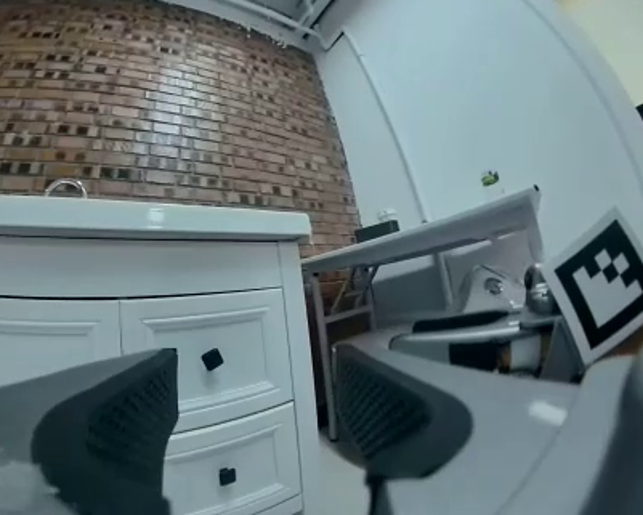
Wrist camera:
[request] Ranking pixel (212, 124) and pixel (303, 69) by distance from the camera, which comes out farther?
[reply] pixel (303, 69)
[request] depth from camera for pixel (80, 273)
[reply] 23.9 centimetres
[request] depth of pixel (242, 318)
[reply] 40.6 centimetres
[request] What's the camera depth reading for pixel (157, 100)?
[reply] 74.3 centimetres
